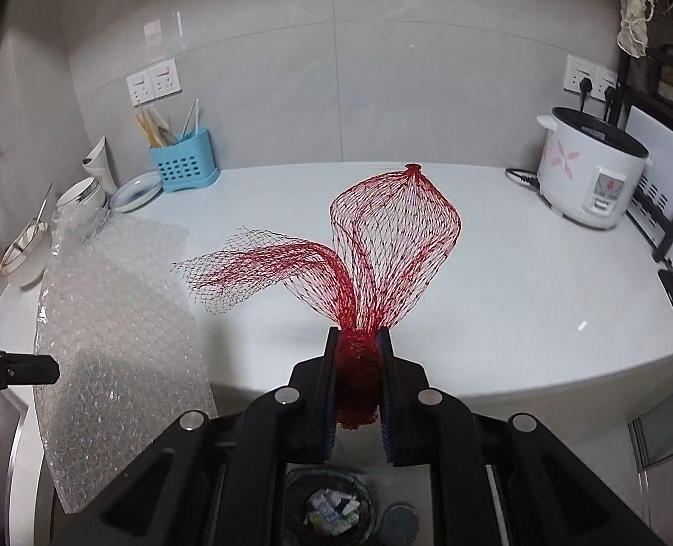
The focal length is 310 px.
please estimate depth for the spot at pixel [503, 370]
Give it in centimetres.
31.3 cm

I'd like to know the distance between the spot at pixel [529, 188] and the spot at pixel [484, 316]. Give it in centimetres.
41.1 cm

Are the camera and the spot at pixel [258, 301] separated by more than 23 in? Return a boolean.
False

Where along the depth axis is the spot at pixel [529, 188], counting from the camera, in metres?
0.583 m

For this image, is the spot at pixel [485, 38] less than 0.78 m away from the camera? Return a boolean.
True

